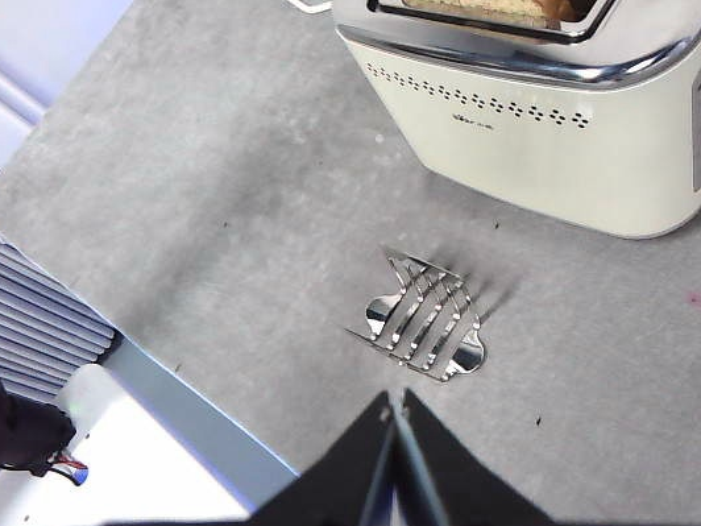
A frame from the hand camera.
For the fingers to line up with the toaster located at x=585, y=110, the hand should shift ten centimetres right.
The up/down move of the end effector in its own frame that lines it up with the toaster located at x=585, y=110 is five centimetres up.
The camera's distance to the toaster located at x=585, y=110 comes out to thirty-one centimetres.
